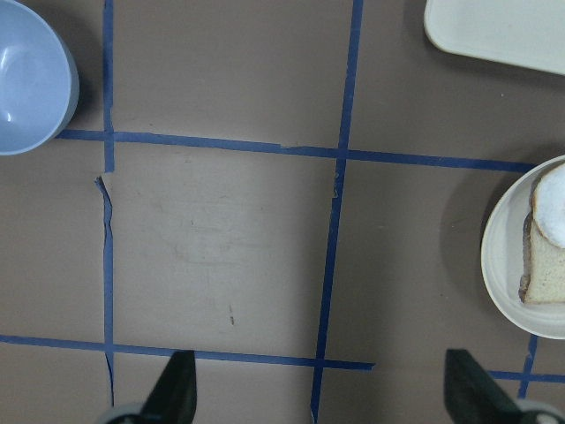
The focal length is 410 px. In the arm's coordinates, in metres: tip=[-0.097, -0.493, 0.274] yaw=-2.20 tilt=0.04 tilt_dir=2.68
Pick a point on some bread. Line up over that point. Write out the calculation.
Bread: at (542, 284)
Where the gripper would land: (296, 228)
Gap right in the image ≈ 0.259 m
Gap up in the image ≈ -0.063 m
Image right, in the arm's axes = (cos(yaw), sin(yaw)) = (cos(-2.20), sin(-2.20)) = (-0.589, -0.808)
Image up, in the arm's axes = (-sin(yaw), cos(yaw)) = (0.808, -0.589)
Move = gap right × image right + gap up × image up = 0.259 × (-0.589, -0.808) + (-0.063) × (0.808, -0.589) = (-0.203, -0.172) m
New position = tip + move = (-0.097, -0.493) + (-0.203, -0.172) = (-0.300, -0.665) m
Length of the move = √((-0.203)² + (-0.172)²) = 0.266 m
Already lined up (within 0.02 m)? 0.266 ≥ 0.02, so no
